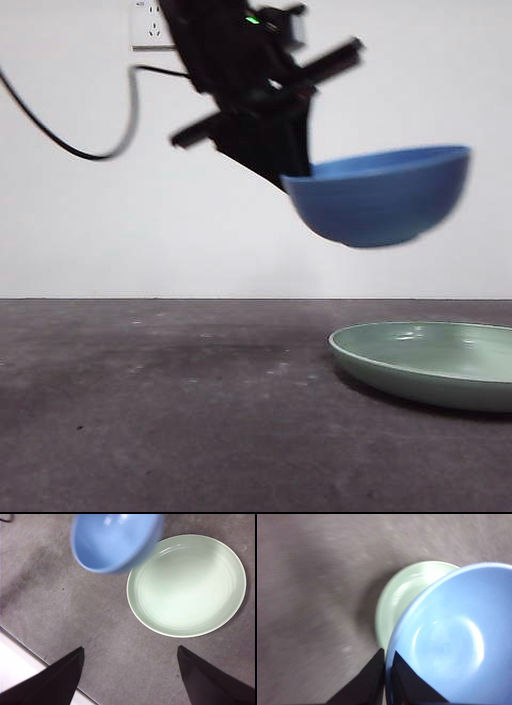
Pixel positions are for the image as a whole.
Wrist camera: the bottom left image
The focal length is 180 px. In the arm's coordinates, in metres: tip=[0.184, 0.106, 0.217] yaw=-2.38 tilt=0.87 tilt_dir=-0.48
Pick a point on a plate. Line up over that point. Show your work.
Plate: pixel (187, 585)
Going straight down, the gripper lands at: (172, 676)
Error right in the image ≈ 0.042 m
Error up in the image ≈ 0.156 m
Image right, in the arm's axes = (cos(yaw), sin(yaw)) = (cos(-2.38), sin(-2.38)) = (-0.724, -0.690)
Image up, in the arm's axes = (-sin(yaw), cos(yaw)) = (0.690, -0.724)
Move = error right × image right + error up × image up = 0.042 × (-0.724, -0.690) + 0.156 × (0.690, -0.724) = (0.077, -0.142) m
Goal = tip + move = (0.184, 0.106) + (0.077, -0.142) = (0.261, -0.036) m
Length of the move = √(0.077² + (-0.142)²) = 0.162 m
Lined up before the move (within 0.02 m)? 0.162 ≥ 0.02, so no
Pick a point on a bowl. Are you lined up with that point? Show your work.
Bowl: pixel (113, 540)
Going straight down, the gripper lands at: (172, 676)
Error right in the image ≈ -0.073 m
Error up in the image ≈ 0.224 m
Image right, in the arm's axes = (cos(yaw), sin(yaw)) = (cos(-2.38), sin(-2.38)) = (-0.724, -0.690)
Image up, in the arm's axes = (-sin(yaw), cos(yaw)) = (0.690, -0.724)
Move = error right × image right + error up × image up = -0.073 × (-0.724, -0.690) + 0.224 × (0.690, -0.724) = (0.207, -0.112) m
Goal = tip + move = (0.184, 0.106) + (0.207, -0.112) = (0.391, -0.006) m
Length of the move = √(0.207² + (-0.112)²) = 0.235 m
Lined up (within 0.02 m)? 0.235 ≥ 0.02, so no
